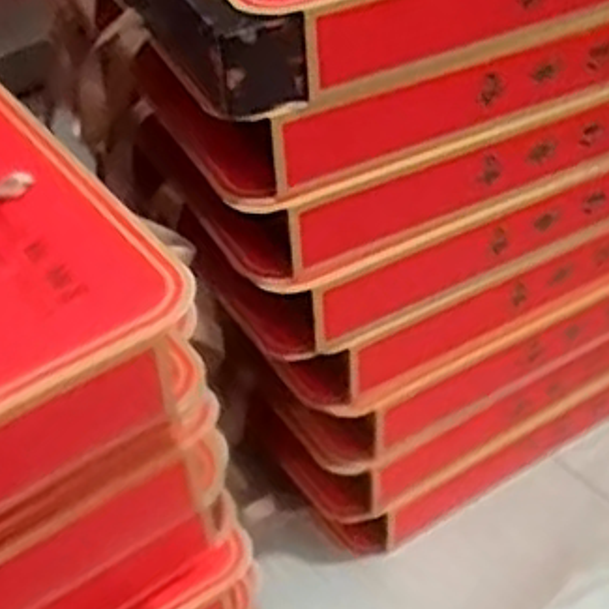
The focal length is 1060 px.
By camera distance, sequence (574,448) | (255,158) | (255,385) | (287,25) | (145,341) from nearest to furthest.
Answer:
1. (145,341)
2. (287,25)
3. (255,158)
4. (255,385)
5. (574,448)

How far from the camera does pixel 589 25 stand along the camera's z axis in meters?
0.67

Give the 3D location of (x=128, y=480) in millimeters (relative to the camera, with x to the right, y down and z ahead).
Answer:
(-93, 93, 560)

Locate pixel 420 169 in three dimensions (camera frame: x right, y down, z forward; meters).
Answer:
(0.075, -0.087, 0.679)

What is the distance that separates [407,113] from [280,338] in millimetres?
174

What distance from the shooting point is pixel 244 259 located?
67.9 centimetres

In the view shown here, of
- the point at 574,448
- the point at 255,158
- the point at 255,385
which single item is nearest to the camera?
the point at 255,158

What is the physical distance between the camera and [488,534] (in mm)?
861

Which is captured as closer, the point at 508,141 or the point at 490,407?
the point at 508,141

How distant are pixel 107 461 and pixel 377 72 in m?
0.27

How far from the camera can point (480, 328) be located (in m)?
0.78

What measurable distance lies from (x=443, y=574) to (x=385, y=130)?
38.0 centimetres

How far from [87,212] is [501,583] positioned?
467 millimetres

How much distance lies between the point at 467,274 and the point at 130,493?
0.30m

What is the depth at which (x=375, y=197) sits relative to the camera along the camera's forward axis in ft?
2.21

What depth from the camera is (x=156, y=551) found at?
0.61m

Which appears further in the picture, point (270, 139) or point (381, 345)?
point (381, 345)

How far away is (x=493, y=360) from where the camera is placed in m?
0.80

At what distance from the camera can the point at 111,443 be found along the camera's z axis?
509mm

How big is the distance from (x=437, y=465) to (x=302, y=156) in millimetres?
317

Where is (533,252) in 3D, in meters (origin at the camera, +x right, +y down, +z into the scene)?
(0.164, -0.038, 0.761)

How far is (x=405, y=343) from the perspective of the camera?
748 millimetres
